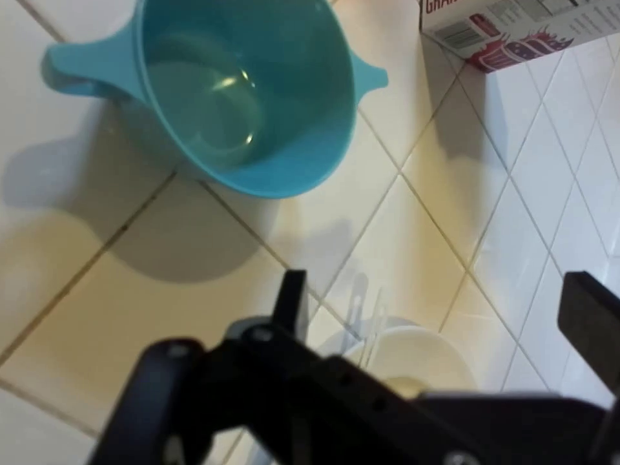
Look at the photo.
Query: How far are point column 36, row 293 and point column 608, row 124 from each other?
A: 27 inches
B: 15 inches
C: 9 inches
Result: A
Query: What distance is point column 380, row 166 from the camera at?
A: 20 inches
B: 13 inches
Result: B
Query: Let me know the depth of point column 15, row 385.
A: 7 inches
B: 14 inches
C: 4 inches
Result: A
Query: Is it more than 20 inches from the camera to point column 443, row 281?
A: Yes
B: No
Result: B
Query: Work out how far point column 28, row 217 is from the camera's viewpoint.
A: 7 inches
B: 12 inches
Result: A
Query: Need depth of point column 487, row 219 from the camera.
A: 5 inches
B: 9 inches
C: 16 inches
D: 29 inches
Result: C
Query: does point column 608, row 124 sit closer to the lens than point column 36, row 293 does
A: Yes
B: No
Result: B
